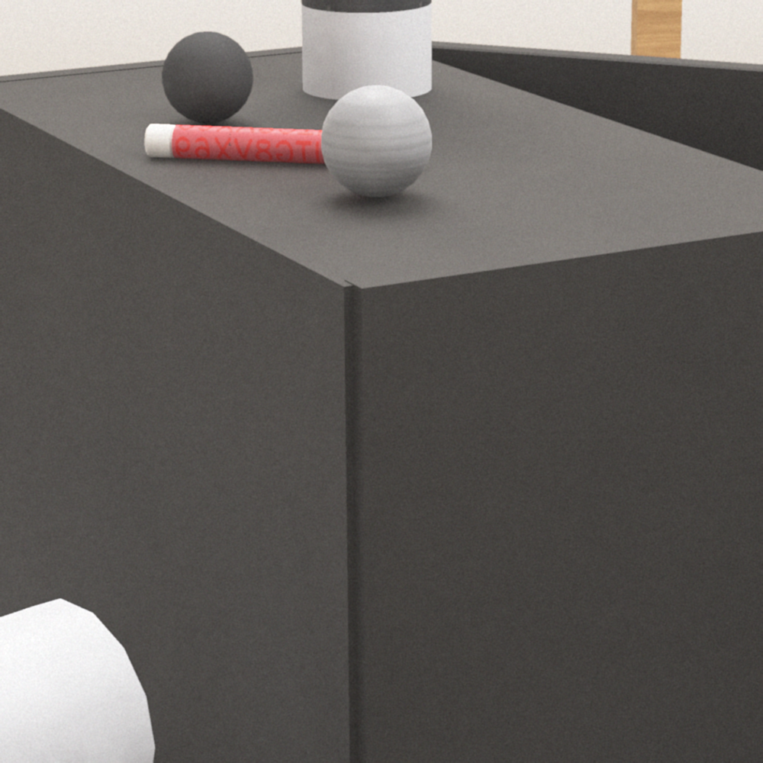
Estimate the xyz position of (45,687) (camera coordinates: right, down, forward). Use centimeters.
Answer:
(-11.3, 10.3, 90.1)

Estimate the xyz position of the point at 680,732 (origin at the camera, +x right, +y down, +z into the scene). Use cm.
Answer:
(11.4, 13.4, 101.9)

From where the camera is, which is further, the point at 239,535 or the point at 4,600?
the point at 4,600

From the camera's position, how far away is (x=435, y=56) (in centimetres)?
134.6

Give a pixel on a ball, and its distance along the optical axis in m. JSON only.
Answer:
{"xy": [207, 77], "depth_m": 1.144}

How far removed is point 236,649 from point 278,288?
6.42 inches

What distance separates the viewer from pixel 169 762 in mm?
1129

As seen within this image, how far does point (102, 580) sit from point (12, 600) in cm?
13.5

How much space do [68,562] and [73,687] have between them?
30.5 cm

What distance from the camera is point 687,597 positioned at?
1.003 m

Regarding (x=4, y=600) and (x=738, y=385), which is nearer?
(x=738, y=385)

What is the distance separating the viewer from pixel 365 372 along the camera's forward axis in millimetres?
913

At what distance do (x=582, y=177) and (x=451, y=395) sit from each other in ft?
0.546

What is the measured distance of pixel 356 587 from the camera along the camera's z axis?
0.942 metres

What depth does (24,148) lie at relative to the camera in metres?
1.182

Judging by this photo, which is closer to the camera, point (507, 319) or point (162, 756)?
point (507, 319)

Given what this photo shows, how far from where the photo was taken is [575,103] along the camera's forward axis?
1322 mm

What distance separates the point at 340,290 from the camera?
91.0cm
